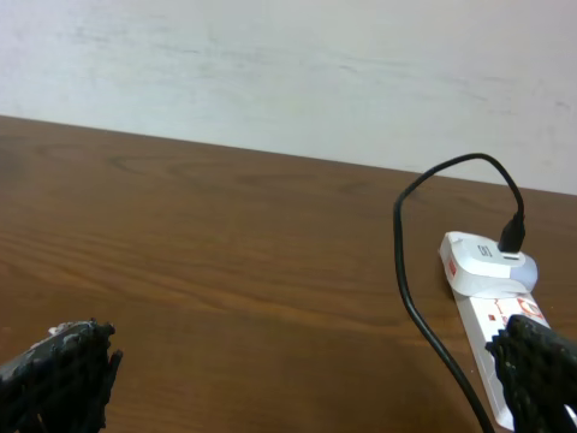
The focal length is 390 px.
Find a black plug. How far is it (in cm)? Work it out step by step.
Position in the image: (513, 232)
Endpoints: (507, 252), (520, 213)
Apparent size = sqrt((520 - 507)^2 + (252 - 213)^2) = 41 px
Actual size ≈ 3.5 cm
Depth = focal length * actual size / apparent size = 390 * 3.5 / 41 = 33.3 cm
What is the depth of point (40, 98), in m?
0.631
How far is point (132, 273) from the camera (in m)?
0.357
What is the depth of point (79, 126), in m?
0.649
